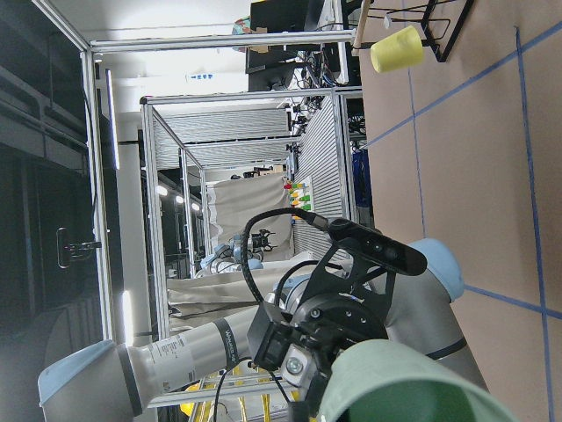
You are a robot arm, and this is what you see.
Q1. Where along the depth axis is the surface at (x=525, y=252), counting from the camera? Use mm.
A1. Roughly 649 mm

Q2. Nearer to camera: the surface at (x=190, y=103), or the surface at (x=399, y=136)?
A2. The surface at (x=399, y=136)

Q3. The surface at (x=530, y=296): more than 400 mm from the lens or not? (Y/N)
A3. Y

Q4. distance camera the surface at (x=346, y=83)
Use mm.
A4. Roughly 1986 mm

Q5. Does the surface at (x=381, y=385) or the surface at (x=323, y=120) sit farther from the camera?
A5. The surface at (x=323, y=120)

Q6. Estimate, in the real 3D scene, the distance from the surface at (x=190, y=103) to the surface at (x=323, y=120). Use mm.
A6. Roughly 735 mm

